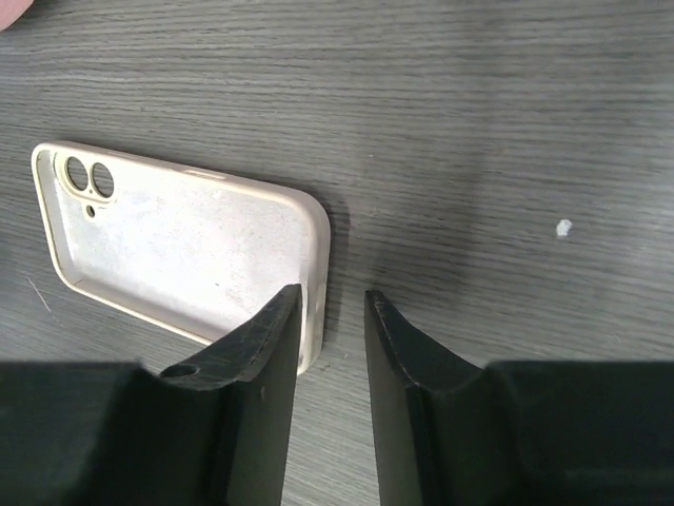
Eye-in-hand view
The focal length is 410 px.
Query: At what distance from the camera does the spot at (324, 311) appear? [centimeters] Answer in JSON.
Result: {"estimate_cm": 16.1}
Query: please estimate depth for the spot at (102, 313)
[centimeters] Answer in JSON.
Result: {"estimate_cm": 22.4}
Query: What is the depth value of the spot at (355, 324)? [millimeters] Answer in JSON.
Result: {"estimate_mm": 158}
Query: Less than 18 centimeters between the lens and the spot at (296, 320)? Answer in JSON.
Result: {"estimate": true}
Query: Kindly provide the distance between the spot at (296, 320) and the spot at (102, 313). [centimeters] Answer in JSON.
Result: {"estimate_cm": 15.3}
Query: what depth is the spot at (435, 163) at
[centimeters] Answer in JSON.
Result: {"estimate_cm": 12.6}
